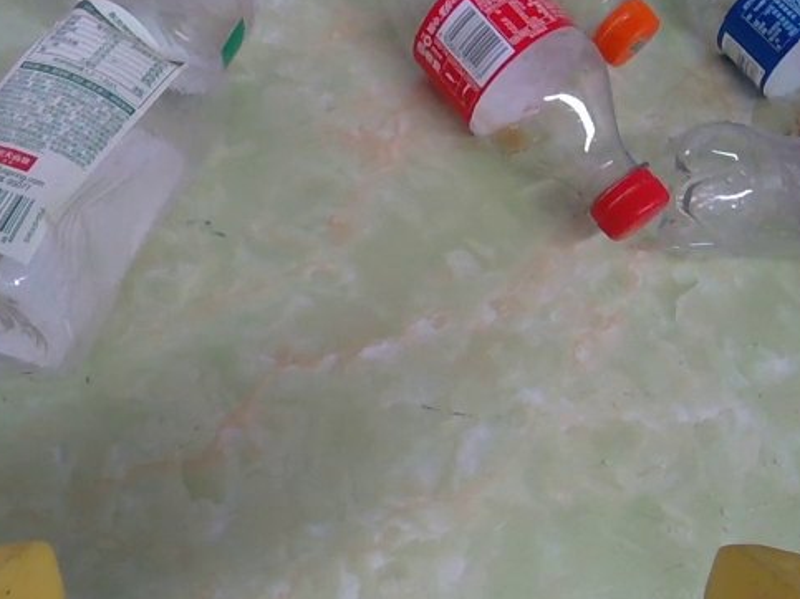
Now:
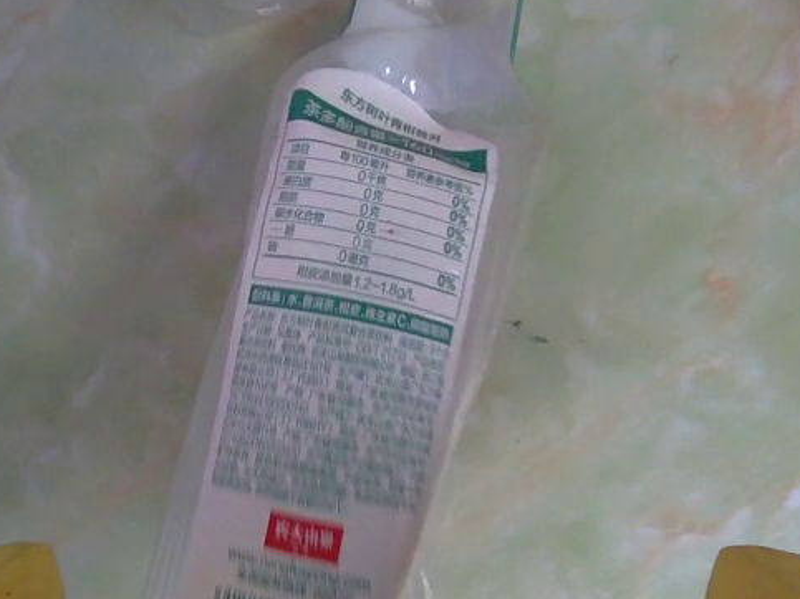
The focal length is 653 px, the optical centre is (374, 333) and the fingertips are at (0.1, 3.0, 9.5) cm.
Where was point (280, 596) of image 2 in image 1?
out of view
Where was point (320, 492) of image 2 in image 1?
[29, 141]
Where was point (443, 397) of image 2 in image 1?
[118, 133]
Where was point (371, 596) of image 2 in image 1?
[43, 189]
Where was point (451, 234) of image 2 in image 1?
[148, 75]
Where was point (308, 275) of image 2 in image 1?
[59, 62]
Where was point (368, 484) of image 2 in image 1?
[59, 146]
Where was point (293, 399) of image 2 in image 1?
[30, 104]
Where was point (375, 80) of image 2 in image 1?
[131, 16]
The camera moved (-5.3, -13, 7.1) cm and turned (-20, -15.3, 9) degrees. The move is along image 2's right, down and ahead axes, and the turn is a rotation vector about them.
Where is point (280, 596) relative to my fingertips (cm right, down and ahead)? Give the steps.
Same point in image 1: out of view, so can't triangulate
Estimated depth ≈ 10.2 cm
Right of the camera = (x - centre x) * depth / focal length = (280 - 374) * 10.2 / 653 = -1.5 cm
Down from the camera = (y - centre y) * depth / focal length = (596 - 333) * 10.2 / 653 = 4.1 cm
Offset = (right, down, depth) - fingertips = (-1.5, 4.1, 10.2) - (0.1, 3.0, 9.5) = (-1.6, 1.1, 0.7) cm
Between the fingers? maybe
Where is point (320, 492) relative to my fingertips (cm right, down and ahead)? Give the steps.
Same point in image 1: (29, 141)
Lens distortion: small
Corrected for the turn = (29, 141) rotated by (20, 15.3, -9) degrees = (150, -57)
Disparity in y = -57 - 492 = -549 px
Pixels from centre = -57 - 333 = -390 px
Depth = (focal length * move down - pixels from centre * move ahead) / disparity = (653 * (-13) - (-390) * 7.1) / (-549) = (-8489 - (-2769)) / (-549) = -5720 / (-549) = 10.4 cm
Right of the camera = (x - centre x) * depth / focal length = (320 - 374) * 10.4 / 653 = -0.9 cm
Down from the camera = (y - centre y) * depth / focal length = (492 - 333) * 10.4 / 653 = 2.5 cm
Offset = (right, down, depth) - fingertips = (-0.9, 2.5, 10.4) - (0.1, 3.0, 9.5) = (-1.0, -0.5, 0.9) cm
Between the fingers? maybe
